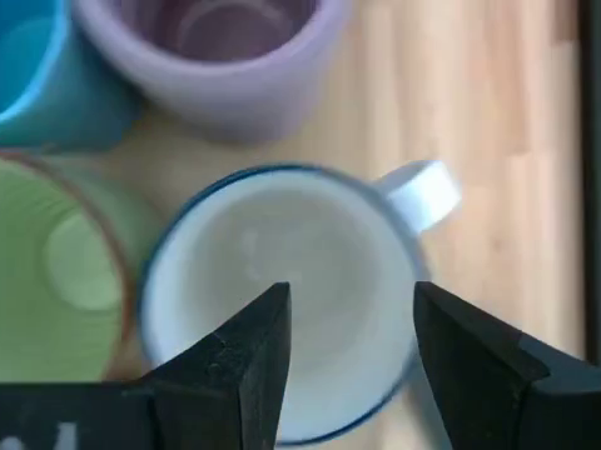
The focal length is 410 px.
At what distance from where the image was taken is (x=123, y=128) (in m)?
0.219

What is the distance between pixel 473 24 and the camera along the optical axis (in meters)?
0.284

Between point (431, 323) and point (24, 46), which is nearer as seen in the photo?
point (431, 323)

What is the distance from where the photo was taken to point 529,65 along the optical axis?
0.947 feet

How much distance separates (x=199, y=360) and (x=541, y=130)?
31.1 centimetres

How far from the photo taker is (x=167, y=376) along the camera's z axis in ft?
0.203

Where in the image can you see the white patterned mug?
[328,269]

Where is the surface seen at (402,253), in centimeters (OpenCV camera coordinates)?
(3.4, 0.9, 13.3)

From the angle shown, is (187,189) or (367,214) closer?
(367,214)

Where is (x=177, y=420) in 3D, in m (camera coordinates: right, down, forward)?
(-0.013, 0.021, 0.043)

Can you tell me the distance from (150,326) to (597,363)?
328 mm

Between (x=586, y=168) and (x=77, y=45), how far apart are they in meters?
0.324

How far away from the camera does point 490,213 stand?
0.952 feet

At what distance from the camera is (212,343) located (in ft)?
0.239

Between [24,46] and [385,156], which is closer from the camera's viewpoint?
[24,46]

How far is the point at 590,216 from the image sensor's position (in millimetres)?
291

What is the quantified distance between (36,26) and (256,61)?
15.6cm

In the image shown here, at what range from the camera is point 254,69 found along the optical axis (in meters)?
0.131
